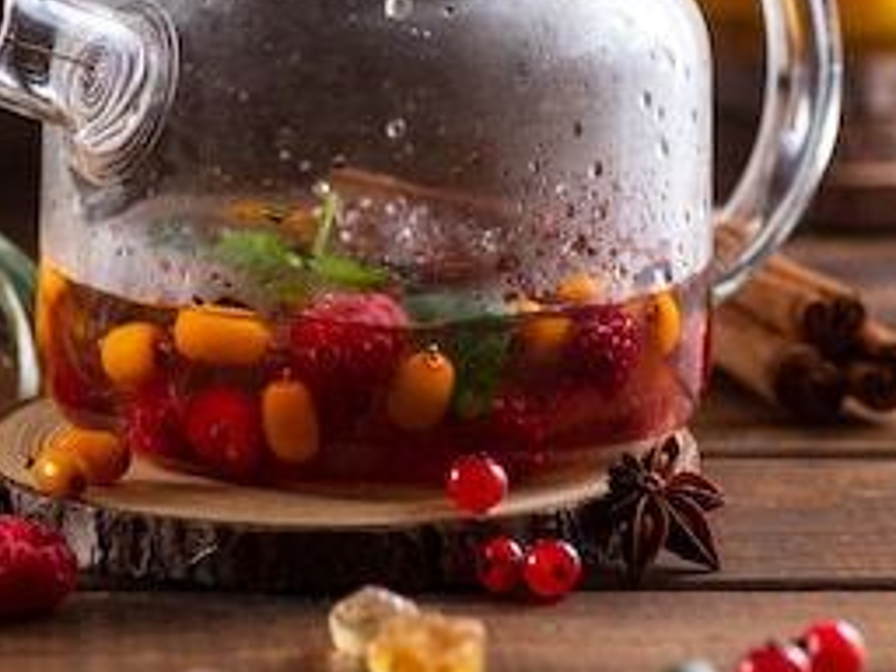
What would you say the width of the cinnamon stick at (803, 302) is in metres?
0.014
